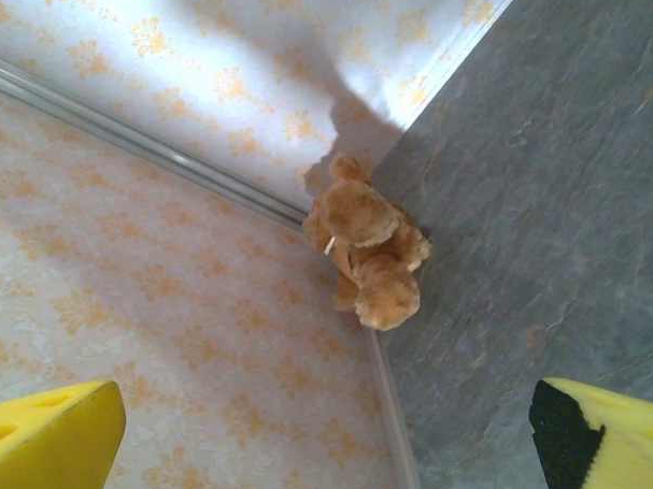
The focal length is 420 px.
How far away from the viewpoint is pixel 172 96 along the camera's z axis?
2.081ft

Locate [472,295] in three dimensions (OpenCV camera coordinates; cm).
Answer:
(15.6, 5.4, 45.3)

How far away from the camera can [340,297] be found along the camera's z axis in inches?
23.91

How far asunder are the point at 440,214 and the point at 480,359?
0.20 m

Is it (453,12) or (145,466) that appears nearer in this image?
(145,466)

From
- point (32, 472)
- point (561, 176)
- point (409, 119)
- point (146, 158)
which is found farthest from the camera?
point (409, 119)

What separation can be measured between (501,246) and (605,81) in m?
0.19

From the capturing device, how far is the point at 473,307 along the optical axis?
445 mm

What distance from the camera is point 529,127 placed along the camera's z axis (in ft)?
1.57

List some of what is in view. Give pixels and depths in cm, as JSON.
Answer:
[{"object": "teddy bear", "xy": [369, 244], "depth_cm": 46.2}]

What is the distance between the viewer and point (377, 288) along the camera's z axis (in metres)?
0.44

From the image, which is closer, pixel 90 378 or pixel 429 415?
pixel 90 378

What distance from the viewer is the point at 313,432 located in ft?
1.58

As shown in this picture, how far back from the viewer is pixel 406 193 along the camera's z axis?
635mm

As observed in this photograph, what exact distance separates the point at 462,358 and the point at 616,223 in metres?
0.19

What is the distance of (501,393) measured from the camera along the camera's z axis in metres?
0.38

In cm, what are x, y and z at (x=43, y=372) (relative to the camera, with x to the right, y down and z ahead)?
(-24.4, 11.0, 35.5)

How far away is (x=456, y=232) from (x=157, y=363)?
36.6 cm
